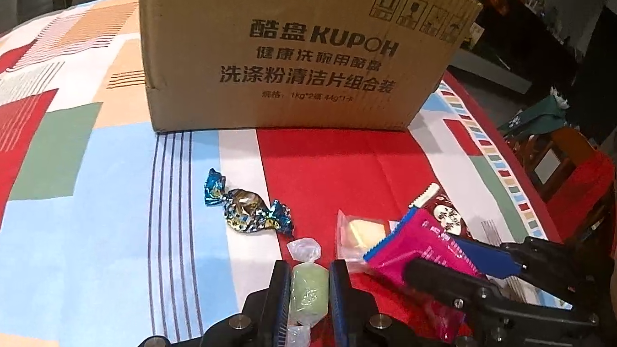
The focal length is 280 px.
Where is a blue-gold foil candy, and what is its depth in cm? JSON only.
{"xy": [247, 213], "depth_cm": 15.8}
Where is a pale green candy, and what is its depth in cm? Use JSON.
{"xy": [308, 275], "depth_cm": 11.7}
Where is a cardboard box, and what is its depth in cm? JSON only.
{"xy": [262, 25], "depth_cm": 14.0}
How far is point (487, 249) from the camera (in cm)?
14.0
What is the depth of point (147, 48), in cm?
12.9
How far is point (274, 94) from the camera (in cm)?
19.0
